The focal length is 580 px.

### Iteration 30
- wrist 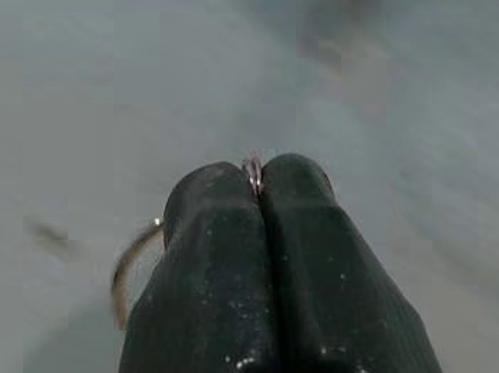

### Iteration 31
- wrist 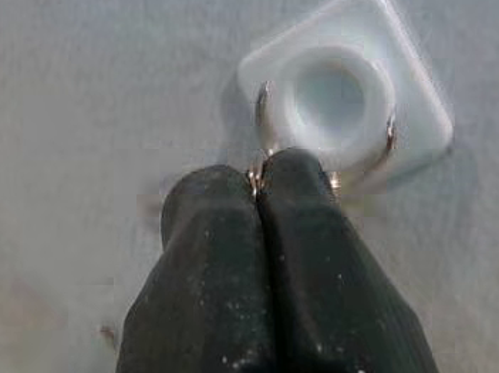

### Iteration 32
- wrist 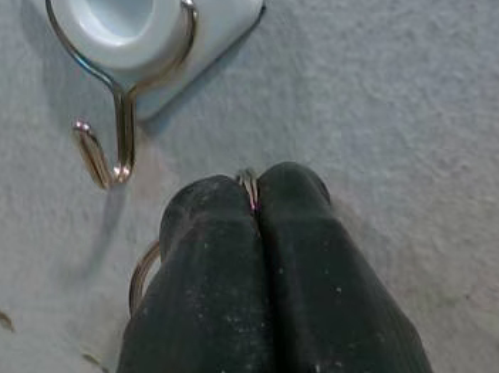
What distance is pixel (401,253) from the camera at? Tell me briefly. Close to 11 cm.
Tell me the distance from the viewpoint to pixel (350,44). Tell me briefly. 10 cm or so.
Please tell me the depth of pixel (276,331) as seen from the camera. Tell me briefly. Maybe 7 cm.
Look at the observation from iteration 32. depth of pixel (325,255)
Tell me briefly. Close to 8 cm.
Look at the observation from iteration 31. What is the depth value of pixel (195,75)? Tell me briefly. 15 cm.
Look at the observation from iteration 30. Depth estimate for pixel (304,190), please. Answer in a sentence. I'd estimate 10 cm.
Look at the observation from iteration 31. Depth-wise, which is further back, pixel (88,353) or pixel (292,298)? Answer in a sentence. Pixel (88,353), it's more distant.
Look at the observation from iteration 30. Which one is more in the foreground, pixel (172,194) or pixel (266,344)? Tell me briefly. Pixel (266,344), it seems.
